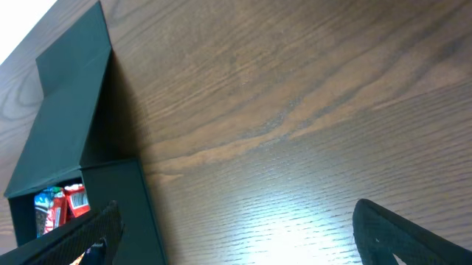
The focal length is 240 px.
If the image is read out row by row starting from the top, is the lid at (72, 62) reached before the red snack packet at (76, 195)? yes
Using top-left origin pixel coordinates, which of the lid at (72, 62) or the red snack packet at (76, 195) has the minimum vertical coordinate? the lid
